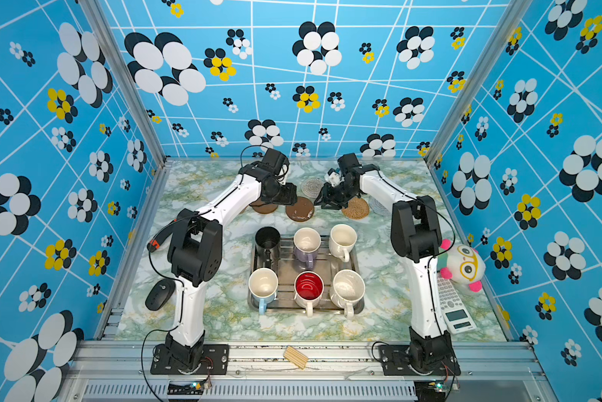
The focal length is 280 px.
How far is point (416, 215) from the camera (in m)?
0.664
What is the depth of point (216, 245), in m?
0.541
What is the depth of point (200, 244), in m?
0.531
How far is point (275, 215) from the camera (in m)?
1.050
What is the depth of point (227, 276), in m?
0.904
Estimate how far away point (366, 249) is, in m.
0.959
